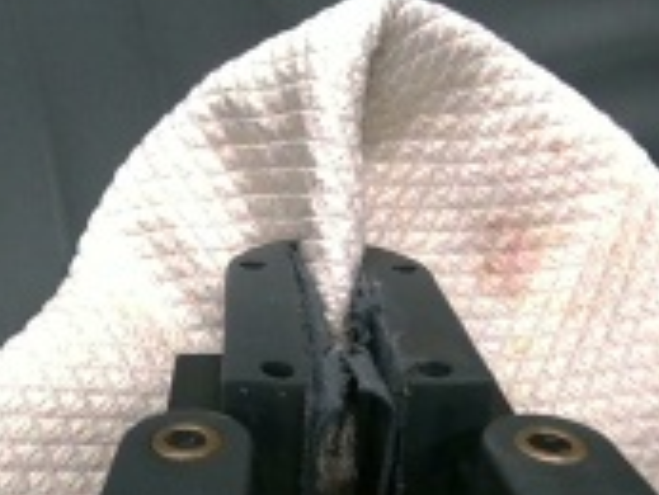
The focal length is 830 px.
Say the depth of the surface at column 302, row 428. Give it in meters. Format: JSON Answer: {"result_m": 0.081}
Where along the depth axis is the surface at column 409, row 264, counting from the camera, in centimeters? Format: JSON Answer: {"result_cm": 11.2}
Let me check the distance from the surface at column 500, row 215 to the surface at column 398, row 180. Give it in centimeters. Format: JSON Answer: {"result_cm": 1.7}
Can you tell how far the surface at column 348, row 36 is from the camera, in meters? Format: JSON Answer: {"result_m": 0.117}
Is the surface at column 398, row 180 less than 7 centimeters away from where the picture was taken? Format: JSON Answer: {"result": false}
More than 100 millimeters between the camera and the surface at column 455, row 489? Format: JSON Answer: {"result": false}
